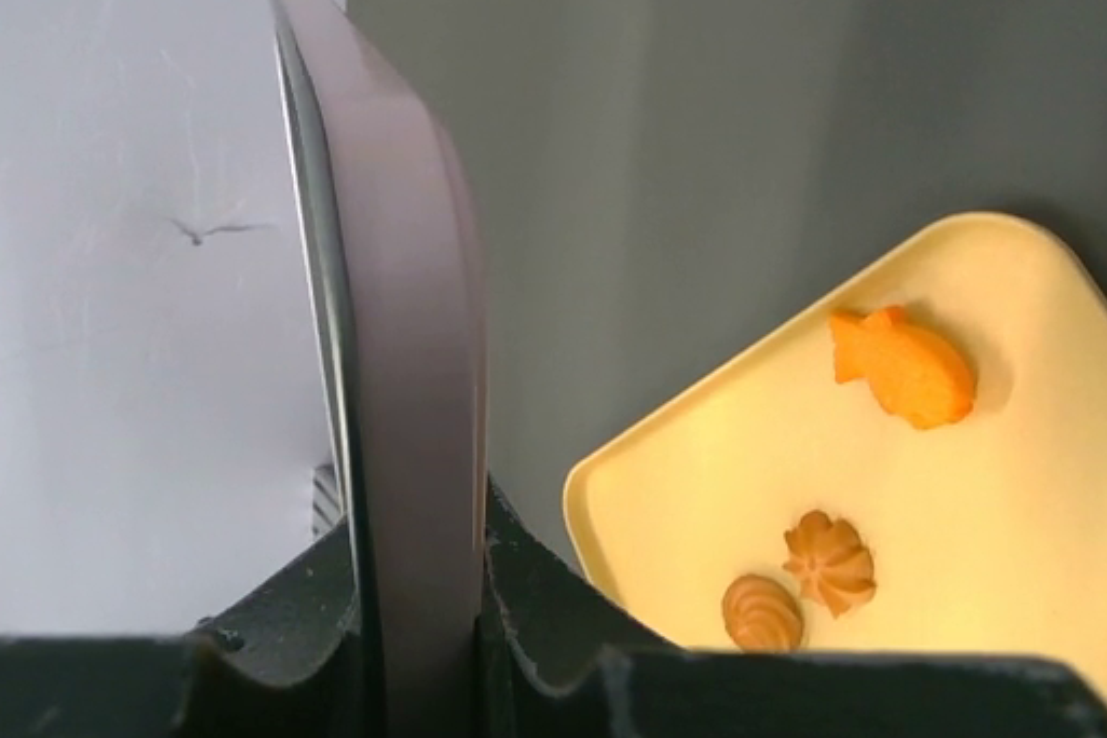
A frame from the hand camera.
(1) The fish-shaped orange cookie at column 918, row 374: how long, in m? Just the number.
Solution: 0.06
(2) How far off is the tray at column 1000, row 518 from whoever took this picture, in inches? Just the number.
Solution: 12
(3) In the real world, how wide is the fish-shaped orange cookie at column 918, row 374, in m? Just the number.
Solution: 0.03
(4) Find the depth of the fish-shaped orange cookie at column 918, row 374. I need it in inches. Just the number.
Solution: 12
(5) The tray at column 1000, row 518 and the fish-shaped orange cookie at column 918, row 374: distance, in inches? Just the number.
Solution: 2
